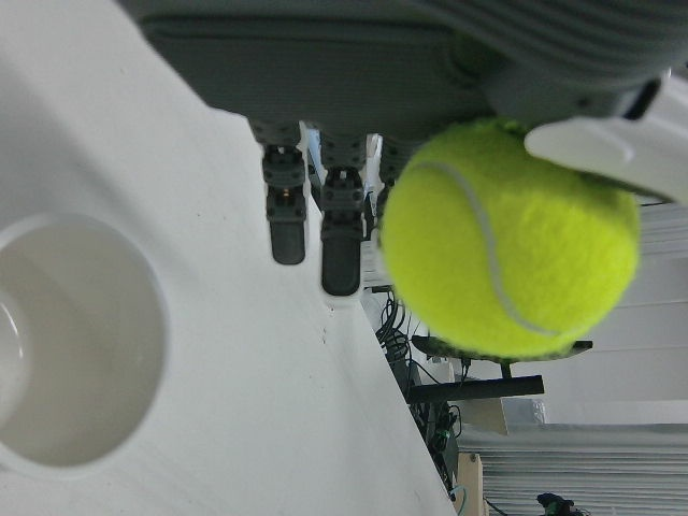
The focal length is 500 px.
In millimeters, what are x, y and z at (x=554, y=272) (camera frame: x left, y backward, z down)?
(-39, -92, 3)

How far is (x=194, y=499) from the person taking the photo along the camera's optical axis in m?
0.349

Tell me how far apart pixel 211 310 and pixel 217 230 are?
0.217ft

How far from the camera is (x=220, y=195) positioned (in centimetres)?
40.6

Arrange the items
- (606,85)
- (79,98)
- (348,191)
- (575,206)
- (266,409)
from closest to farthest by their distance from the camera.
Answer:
(606,85) < (575,206) < (348,191) < (79,98) < (266,409)

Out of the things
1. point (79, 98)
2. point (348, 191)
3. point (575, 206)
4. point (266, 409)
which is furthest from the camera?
point (266, 409)

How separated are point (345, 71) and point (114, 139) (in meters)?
0.267

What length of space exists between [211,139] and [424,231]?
1.078 feet

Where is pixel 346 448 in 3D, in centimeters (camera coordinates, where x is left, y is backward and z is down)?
(-0.1, -63.0, 24.3)

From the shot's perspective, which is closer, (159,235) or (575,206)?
(575,206)

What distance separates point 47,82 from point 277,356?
0.289 meters

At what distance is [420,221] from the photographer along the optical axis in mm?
102

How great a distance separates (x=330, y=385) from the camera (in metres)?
0.582

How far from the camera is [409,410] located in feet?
2.942

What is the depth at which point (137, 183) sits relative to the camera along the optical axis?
323 millimetres

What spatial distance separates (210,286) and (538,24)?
1.147 feet

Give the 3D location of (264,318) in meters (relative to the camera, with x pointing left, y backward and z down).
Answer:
(0.073, -0.446, 0.055)

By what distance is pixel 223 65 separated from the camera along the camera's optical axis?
0.274 ft

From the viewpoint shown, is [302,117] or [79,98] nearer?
[302,117]

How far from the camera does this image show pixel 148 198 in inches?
13.08

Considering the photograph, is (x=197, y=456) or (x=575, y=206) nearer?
(x=575, y=206)

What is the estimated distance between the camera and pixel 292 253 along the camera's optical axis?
0.217m
